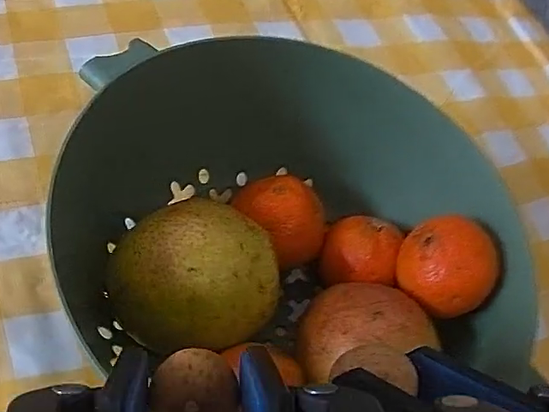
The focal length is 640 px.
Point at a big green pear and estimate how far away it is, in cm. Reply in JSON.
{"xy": [194, 273], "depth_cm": 23.5}
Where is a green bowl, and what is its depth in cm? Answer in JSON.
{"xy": [284, 102], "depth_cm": 30.5}
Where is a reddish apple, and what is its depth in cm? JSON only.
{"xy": [357, 325], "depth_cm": 24.0}
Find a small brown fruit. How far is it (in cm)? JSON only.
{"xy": [194, 397], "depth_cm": 13.5}
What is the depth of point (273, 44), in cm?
28.4
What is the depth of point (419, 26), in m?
0.452
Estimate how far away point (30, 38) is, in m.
0.365
